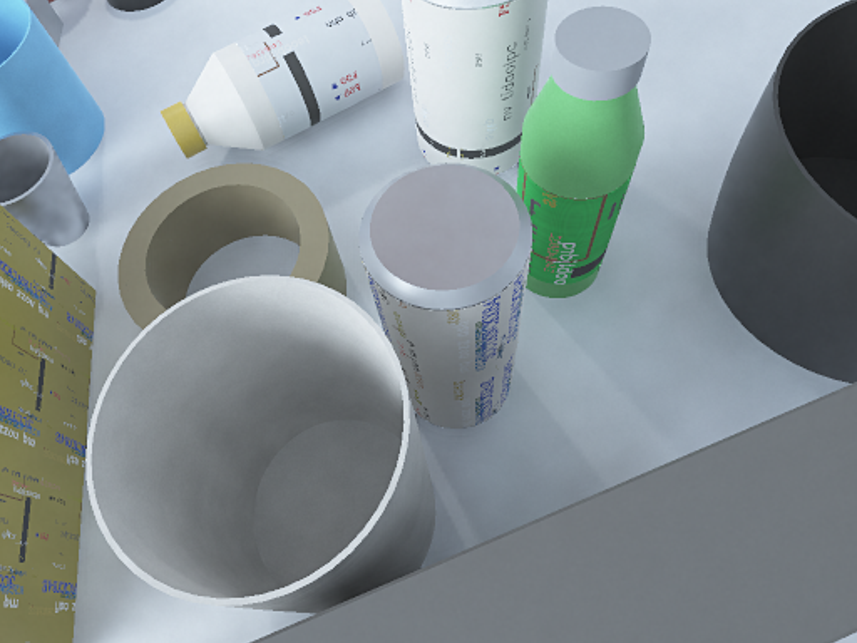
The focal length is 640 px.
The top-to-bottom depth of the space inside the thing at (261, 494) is 13.7 cm.
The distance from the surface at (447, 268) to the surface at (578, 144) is 8.0 cm.
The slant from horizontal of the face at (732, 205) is 86°.
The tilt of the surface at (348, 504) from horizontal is 0°.
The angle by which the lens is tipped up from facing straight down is 25°.
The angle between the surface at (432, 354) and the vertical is 0°.
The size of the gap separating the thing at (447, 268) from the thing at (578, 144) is 3.3 cm.
